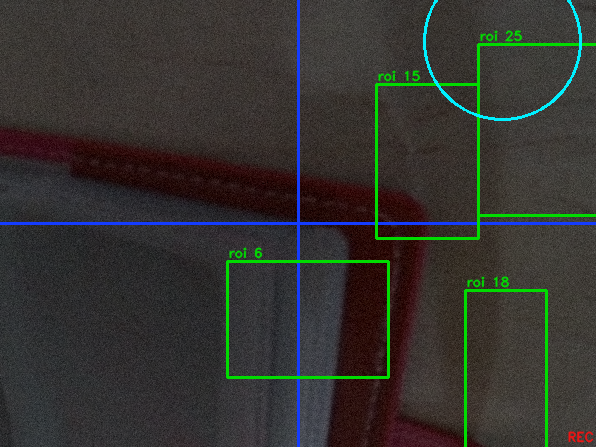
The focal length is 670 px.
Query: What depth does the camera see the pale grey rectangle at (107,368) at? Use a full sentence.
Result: Along the camera's viewing axis, the pale grey rectangle at (107,368) is 4.4 inches out.
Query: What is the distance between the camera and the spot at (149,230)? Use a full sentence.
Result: The picture puts the spot at (149,230) at a depth of 4.0 inches.
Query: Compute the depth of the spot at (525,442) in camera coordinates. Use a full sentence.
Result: The distance from the camera to the spot at (525,442) is 4.3 inches.
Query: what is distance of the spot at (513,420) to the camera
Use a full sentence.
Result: Relative to the camera, the spot at (513,420) sits at a depth of 4.3 inches.
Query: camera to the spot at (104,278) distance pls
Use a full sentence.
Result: From the viewpoint of this photo, the spot at (104,278) is 4.2 inches away.
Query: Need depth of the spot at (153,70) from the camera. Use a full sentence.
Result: Along the camera's viewing axis, the spot at (153,70) is 4.0 inches out.
